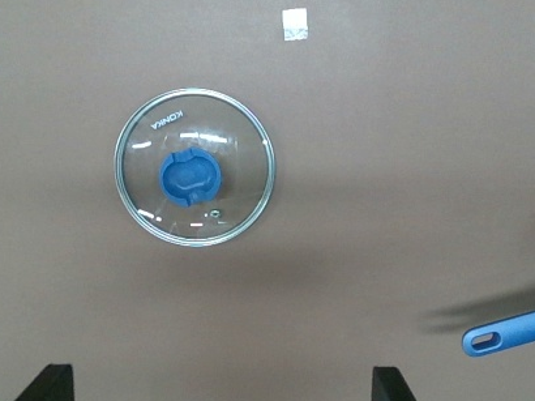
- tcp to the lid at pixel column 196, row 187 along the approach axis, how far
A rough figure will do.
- Around 34 cm to go.
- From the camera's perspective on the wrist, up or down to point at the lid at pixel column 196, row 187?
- Go up.
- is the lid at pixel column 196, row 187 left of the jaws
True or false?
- True.
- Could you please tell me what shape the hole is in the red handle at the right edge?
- The handle is blue; its hole is elongated.
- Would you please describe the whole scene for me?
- A clear round lid with a blue knob lies on a plain brownish-grey surface, with a small whitish patch near the top. A blue handle with a hole in its end reaches in from the right. Two dark gripper tips are visible along the bottom edge.
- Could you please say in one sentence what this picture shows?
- It shows a round glass lid with a blue knob on a plain brownish-grey surface, with part of a blue handle at the right edge.
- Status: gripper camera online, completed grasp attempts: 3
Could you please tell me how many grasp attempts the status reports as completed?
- The status reports 3 completed grasp attempts.
